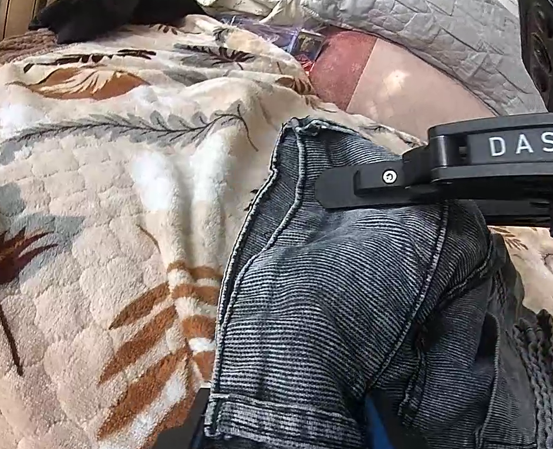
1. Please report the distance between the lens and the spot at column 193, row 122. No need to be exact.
The spot at column 193, row 122 sits about 32 centimetres away.
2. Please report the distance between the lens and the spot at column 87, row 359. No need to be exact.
The spot at column 87, row 359 sits about 13 centimetres away.
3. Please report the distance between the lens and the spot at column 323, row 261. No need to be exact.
The spot at column 323, row 261 sits about 12 centimetres away.
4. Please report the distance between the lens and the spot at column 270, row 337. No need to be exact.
The spot at column 270, row 337 sits about 11 centimetres away.
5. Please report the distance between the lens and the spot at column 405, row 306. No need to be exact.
The spot at column 405, row 306 sits about 11 centimetres away.
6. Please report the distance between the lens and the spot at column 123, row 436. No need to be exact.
The spot at column 123, row 436 sits about 11 centimetres away.
